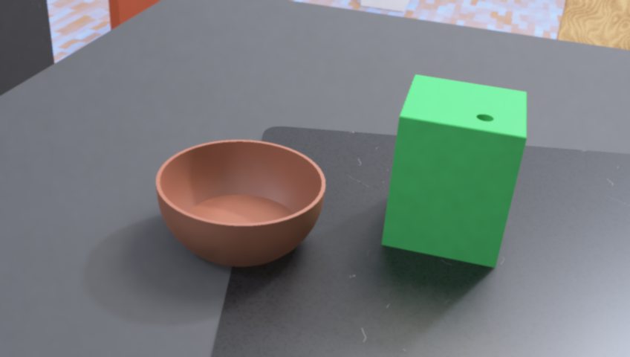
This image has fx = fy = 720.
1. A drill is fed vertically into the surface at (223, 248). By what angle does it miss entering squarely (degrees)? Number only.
75
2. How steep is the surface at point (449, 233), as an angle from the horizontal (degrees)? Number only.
90
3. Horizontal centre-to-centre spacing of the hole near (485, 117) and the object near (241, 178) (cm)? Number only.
11.9
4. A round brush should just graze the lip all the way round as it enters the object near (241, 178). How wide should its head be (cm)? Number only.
8.2
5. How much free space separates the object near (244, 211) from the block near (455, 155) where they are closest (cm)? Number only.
3.3
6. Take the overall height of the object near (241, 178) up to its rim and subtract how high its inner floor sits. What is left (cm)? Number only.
2.9
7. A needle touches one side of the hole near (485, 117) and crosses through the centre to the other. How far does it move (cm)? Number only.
0.9
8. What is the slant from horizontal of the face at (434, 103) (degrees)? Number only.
0
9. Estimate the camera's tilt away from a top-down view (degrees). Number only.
60
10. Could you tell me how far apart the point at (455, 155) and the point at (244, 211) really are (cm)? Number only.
12.1
